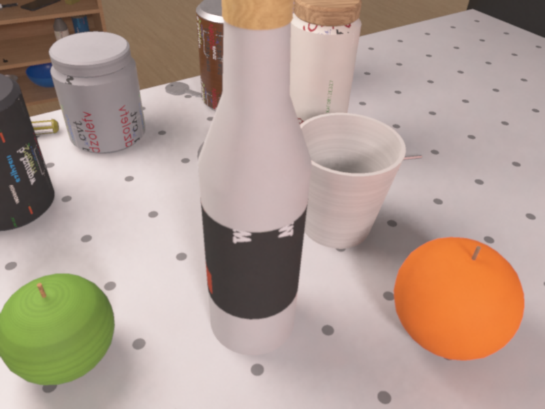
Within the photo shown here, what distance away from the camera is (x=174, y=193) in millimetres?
448

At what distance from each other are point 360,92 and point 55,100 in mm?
2004

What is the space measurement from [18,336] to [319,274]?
21.0 centimetres

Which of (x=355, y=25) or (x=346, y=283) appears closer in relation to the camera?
(x=346, y=283)

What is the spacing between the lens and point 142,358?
0.32 metres

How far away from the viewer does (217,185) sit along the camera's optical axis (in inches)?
9.40

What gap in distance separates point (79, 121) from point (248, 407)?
30.9cm

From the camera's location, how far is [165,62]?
2588 mm

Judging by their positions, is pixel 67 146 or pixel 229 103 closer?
pixel 229 103

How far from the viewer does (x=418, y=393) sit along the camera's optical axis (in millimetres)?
310

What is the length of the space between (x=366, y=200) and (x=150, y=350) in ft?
0.61

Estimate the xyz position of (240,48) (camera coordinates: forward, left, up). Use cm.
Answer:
(20.4, 1.4, 6.5)

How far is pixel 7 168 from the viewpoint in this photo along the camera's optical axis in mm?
370

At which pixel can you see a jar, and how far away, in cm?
(323,55), 41.7 cm

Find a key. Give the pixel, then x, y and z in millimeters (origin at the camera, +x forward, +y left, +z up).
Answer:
(180,89), at (589, 111, 139)

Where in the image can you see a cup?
(345,194)

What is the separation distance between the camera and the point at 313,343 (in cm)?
33.5

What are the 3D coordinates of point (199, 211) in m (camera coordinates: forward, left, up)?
(0.431, 0.065, -0.006)

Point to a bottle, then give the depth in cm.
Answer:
(254,183), 23.3 cm

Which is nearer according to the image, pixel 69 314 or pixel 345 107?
pixel 69 314

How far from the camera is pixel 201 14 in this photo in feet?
1.62
